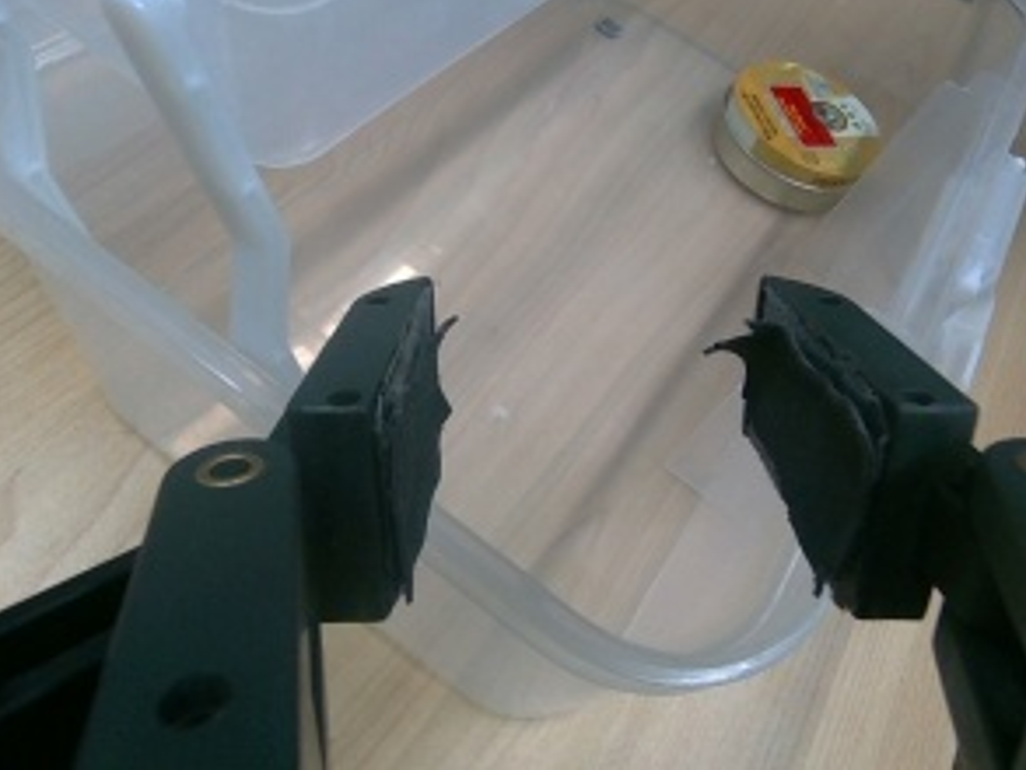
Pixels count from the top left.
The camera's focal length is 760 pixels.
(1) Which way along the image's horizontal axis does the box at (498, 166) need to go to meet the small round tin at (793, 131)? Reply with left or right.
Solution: Right
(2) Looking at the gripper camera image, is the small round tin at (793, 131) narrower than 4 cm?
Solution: No
